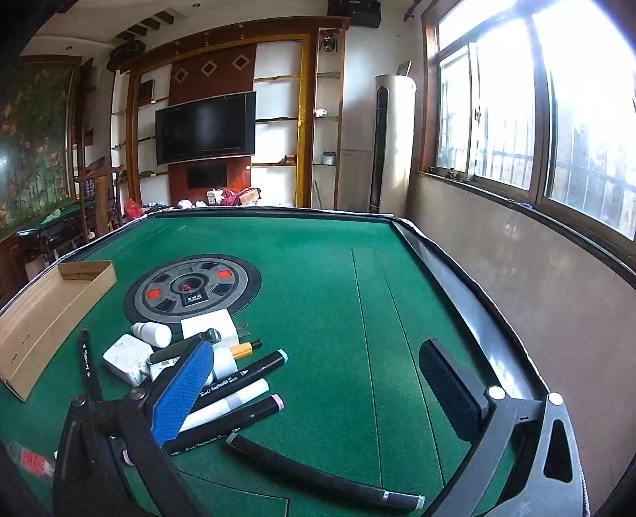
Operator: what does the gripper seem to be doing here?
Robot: probably picking up items from a pile
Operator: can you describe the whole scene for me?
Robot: a gripper is held over a green table with a pile of markers and small white items, next to an open cardboard box and a round grey device. behind the table there's a wall unit with a tv and shelves, plus a tall white cylindrical unit in the corner. bright light comes in through big windows on the right.
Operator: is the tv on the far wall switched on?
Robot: no, its screen is dark
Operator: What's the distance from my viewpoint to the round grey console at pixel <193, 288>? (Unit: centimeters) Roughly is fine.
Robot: 35 cm
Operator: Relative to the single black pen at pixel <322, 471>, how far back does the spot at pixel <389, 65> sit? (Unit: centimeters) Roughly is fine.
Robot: 155 cm
